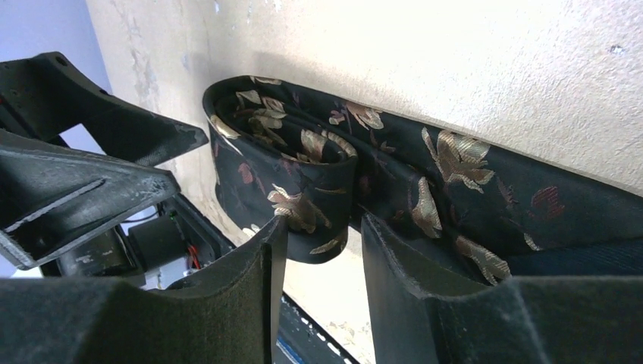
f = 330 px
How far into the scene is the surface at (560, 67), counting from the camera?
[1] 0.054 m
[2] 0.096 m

[2] 0.096 m

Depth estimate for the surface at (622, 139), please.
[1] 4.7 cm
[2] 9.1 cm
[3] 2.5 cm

[2] 9.1 cm

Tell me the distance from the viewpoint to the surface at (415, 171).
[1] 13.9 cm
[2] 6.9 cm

[1] 13.9 cm

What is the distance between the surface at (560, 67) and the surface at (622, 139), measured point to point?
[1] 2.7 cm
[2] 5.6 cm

[1] 2.7 cm

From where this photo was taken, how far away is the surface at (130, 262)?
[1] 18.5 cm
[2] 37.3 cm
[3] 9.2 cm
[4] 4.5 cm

[2] 37.3 cm

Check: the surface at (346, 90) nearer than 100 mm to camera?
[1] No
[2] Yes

[1] No

